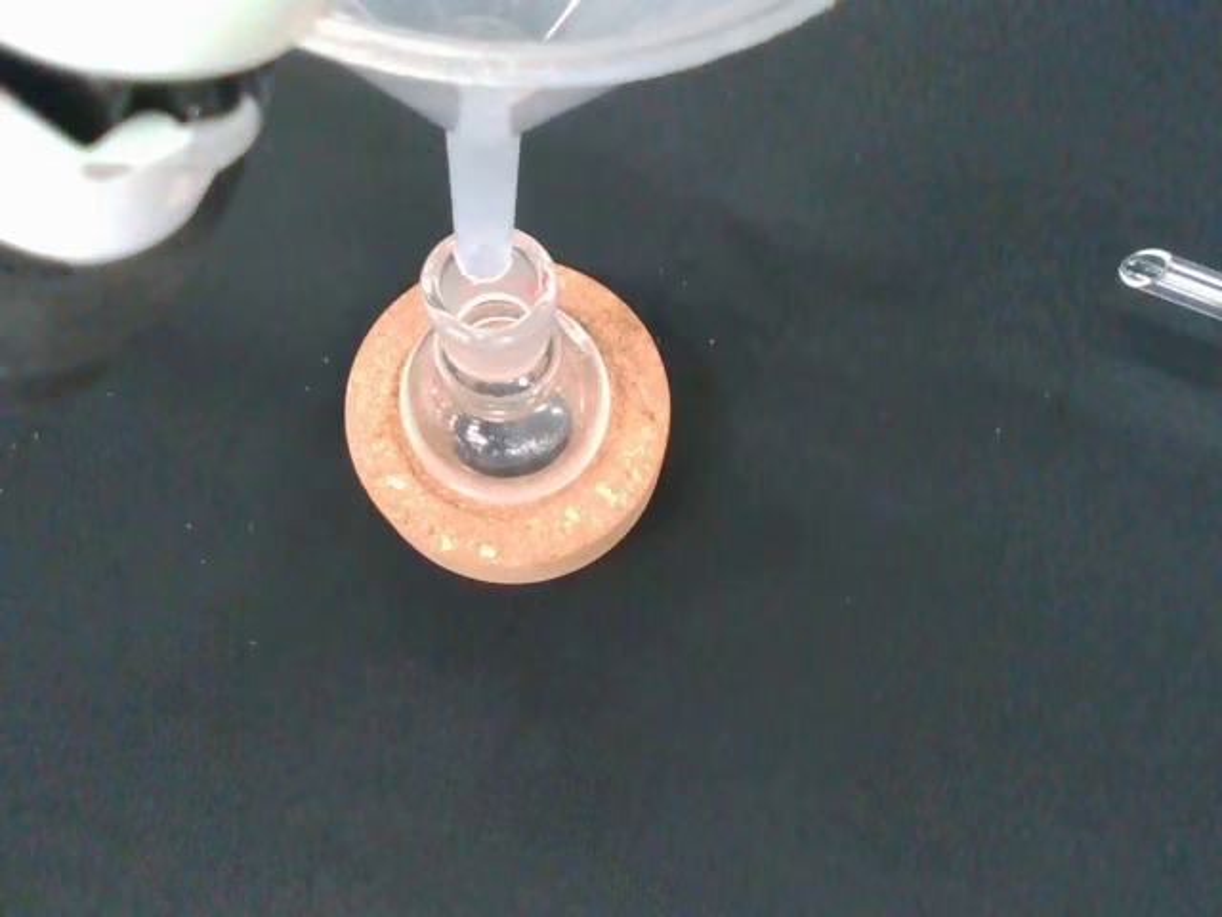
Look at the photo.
[request] Could a parallel gripper set to 8cm close around the small round-bottom flask?
[A] Yes [B] No
[reply] A
[request] Report the depth value at the small round-bottom flask.
[A] 118.1cm [B] 25.3cm [C] 255.1cm [D] 54.7cm
[reply] B
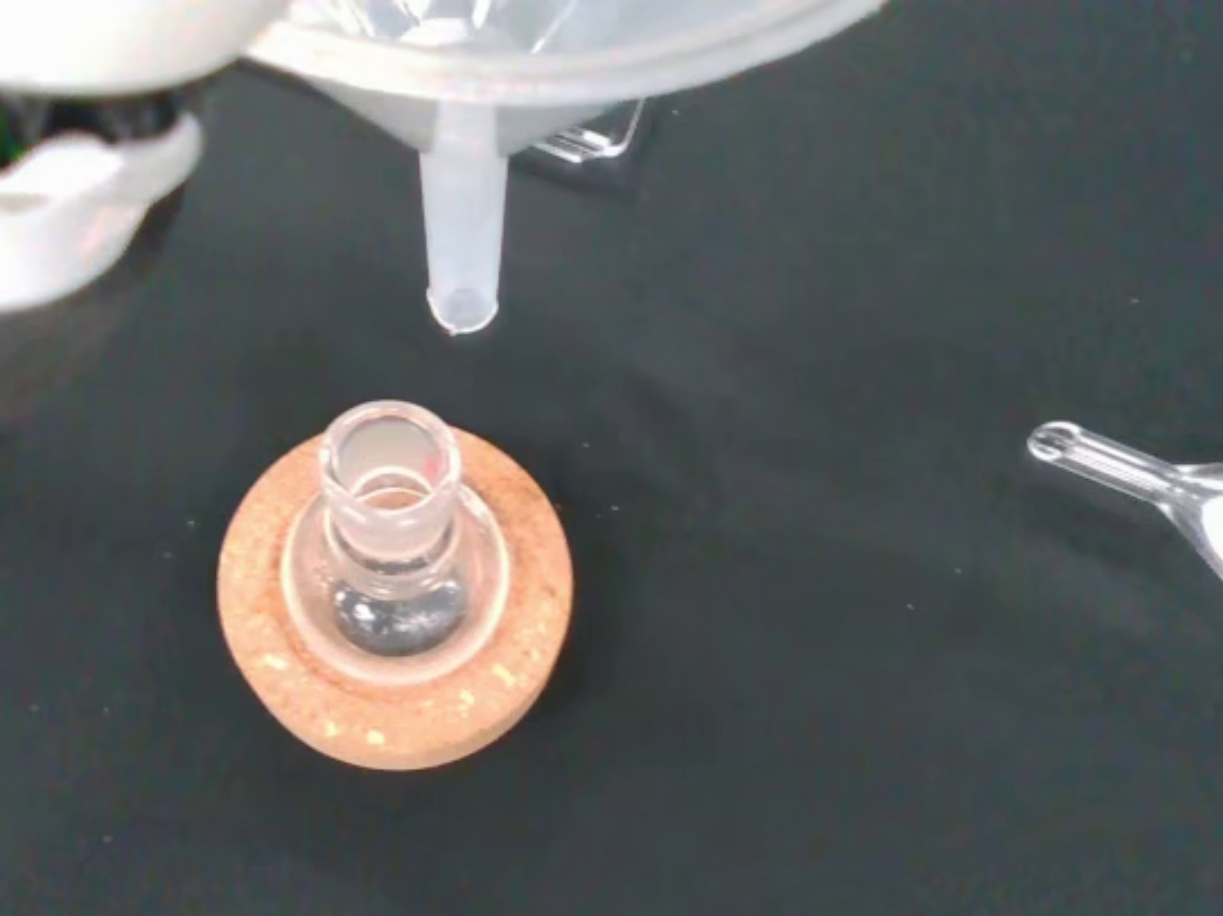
[request] Report the depth value at the small round-bottom flask @ (x=396, y=558).
[A] 52.7cm [B] 27.1cm
[reply] B
